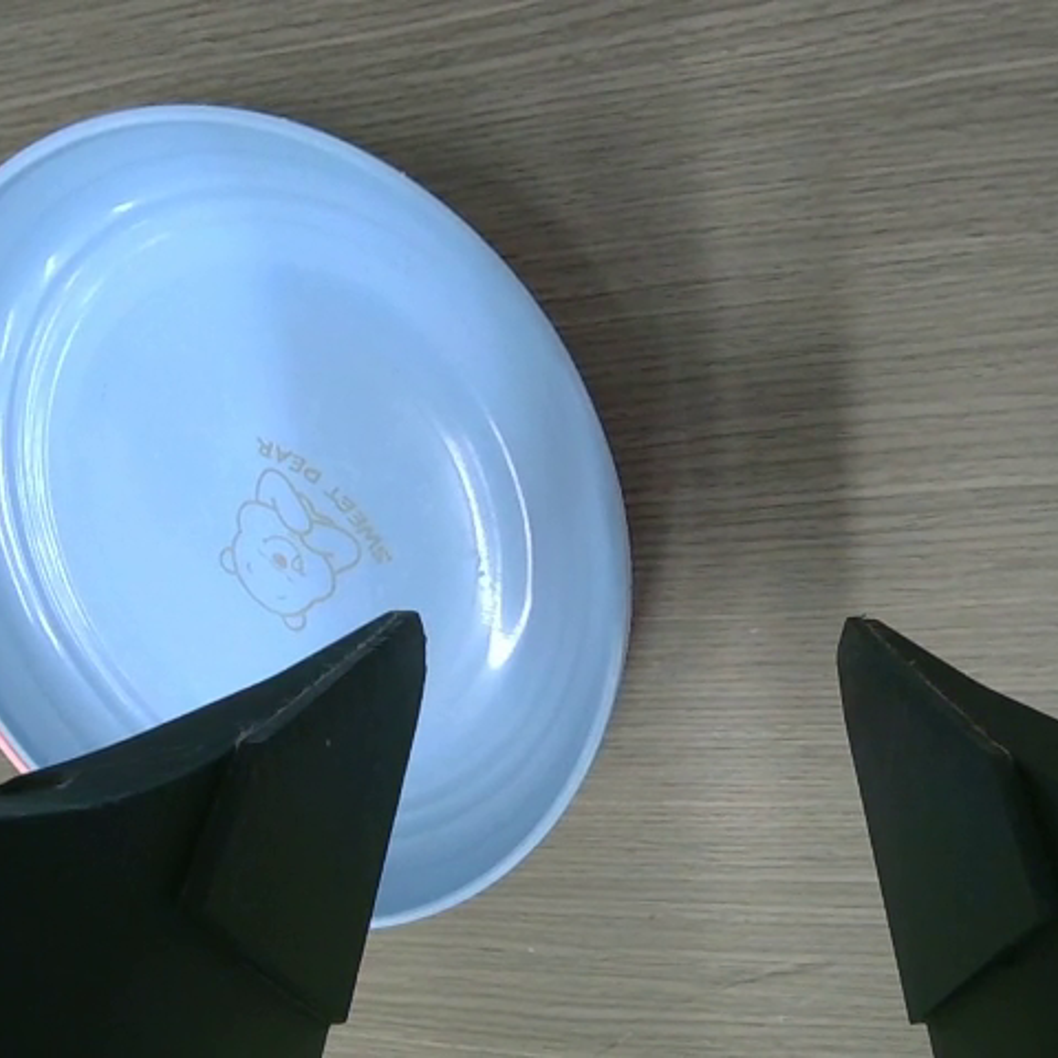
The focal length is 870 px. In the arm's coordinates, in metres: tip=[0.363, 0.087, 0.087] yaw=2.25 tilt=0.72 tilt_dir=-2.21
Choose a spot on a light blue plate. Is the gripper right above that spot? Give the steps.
Light blue plate: pixel (254, 408)
Going straight down, the gripper lands at: (689, 551)
Offset right in the image: about -0.109 m
Offset up in the image: about 0.034 m
Image right, in the arm's axes = (cos(yaw), sin(yaw)) = (cos(2.25), sin(2.25)) = (-0.628, 0.778)
Image up, in the arm's axes = (-sin(yaw), cos(yaw)) = (-0.778, -0.628)
Move = offset right * image right + offset up * image up = -0.109 * (-0.628, 0.778) + 0.034 * (-0.778, -0.628) = (0.042, -0.106) m
New position = tip + move = (0.363, 0.087) + (0.042, -0.106) = (0.405, -0.019) m
Distance to move = sqrt(0.042^2 + (-0.106)^2) = 0.114 m
Lined up (within 0.02 m)? 0.114 >= 0.02, so no
